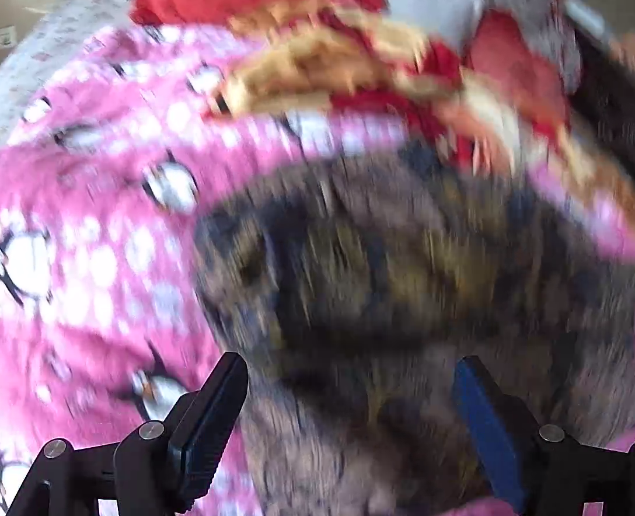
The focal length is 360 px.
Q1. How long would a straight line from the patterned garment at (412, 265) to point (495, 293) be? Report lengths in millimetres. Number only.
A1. 86

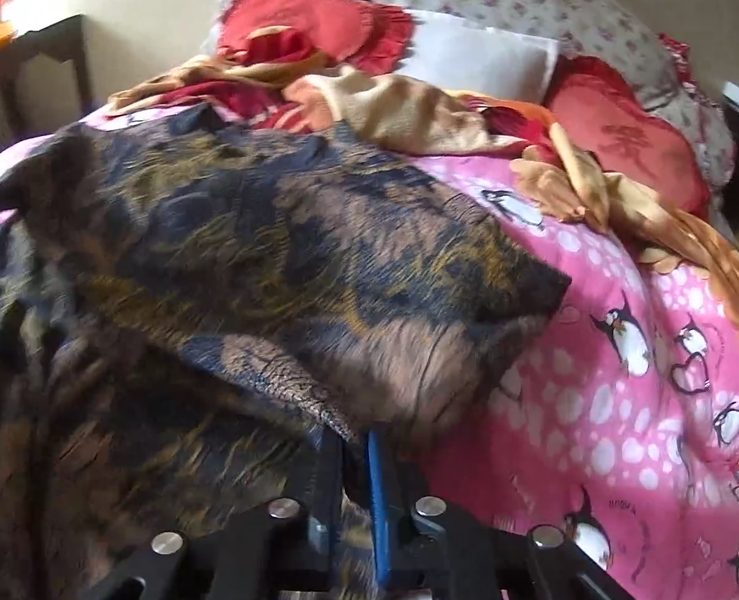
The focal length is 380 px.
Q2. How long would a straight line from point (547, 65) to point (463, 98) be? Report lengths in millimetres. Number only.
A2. 362

